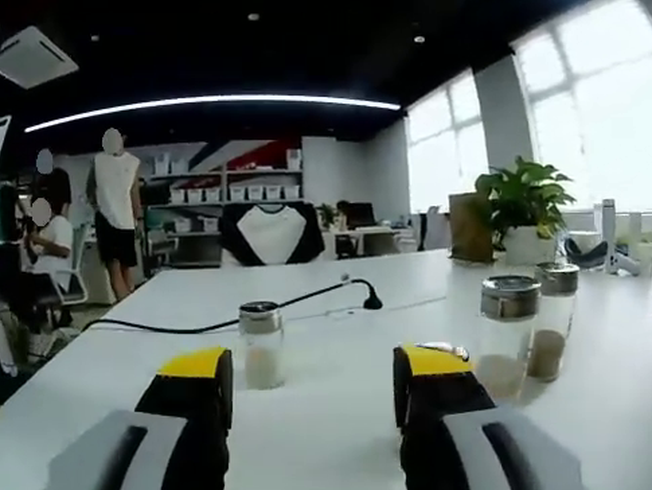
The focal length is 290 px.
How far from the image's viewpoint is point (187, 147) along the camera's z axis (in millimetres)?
4386

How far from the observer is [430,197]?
11.880ft

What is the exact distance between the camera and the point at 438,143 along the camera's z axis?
10.889 feet

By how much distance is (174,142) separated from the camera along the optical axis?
14.032 feet

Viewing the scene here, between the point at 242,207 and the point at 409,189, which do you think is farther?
the point at 409,189

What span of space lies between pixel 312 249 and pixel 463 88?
286.5 centimetres

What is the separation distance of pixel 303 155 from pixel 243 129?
117.6 centimetres

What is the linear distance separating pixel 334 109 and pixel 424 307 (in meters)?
4.49

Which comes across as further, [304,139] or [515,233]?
[304,139]

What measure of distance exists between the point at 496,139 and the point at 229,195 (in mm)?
4051

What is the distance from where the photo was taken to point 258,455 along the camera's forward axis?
6.71 inches

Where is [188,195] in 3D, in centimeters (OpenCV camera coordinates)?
(-235.3, -81.8, 443.0)

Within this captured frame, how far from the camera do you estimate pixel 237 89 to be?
10.499 feet

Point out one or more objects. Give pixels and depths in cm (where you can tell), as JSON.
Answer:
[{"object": "short bottle", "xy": [261, 345], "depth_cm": 26.3}, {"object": "potted plant", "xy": [524, 210], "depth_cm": 74.7}, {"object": "black cable", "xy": [309, 295]}]

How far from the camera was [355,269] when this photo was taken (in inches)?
36.69

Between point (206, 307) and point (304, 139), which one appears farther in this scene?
point (304, 139)

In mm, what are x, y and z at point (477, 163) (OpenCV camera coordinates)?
(1689, -869, 2731)

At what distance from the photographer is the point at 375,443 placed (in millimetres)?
185
